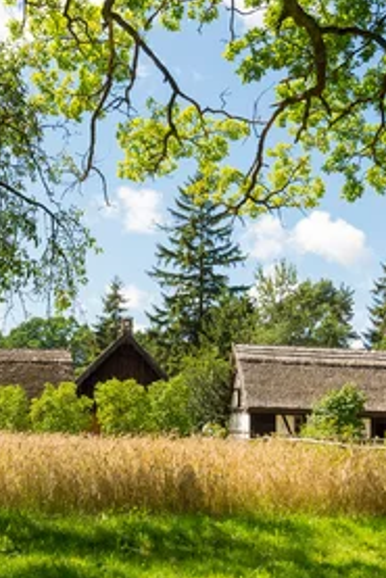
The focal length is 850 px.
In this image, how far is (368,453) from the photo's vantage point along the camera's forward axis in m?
14.0

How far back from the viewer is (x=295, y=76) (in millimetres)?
11574

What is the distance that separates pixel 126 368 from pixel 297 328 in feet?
127

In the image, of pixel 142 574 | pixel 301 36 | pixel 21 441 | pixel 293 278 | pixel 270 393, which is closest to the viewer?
pixel 142 574

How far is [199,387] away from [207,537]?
110ft

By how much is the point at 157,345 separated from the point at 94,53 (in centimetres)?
4522

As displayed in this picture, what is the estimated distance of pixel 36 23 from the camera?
12452 millimetres

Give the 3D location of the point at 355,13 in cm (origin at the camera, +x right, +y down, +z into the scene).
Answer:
(208, -355, 1116)

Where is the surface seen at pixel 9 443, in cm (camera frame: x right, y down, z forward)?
(-291, 245, 1337)

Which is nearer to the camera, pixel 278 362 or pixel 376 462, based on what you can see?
pixel 376 462

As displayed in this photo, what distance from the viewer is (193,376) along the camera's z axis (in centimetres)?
4388

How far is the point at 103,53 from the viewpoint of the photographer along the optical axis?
12.0 m

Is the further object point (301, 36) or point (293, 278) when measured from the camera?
point (293, 278)

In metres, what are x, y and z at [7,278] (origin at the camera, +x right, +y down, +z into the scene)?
(-2.16, -0.12, 9.74)

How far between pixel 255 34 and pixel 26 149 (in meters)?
3.68

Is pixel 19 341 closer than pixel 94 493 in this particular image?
No

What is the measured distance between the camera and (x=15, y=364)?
121ft

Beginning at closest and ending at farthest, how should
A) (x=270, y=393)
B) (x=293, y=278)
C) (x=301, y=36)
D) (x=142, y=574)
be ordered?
(x=142, y=574)
(x=301, y=36)
(x=270, y=393)
(x=293, y=278)

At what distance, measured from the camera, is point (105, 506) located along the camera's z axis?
1178cm

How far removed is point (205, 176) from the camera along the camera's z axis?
14662 mm

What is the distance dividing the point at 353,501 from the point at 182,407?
17004 millimetres

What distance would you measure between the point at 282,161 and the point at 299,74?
310 cm

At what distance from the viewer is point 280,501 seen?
12875 millimetres
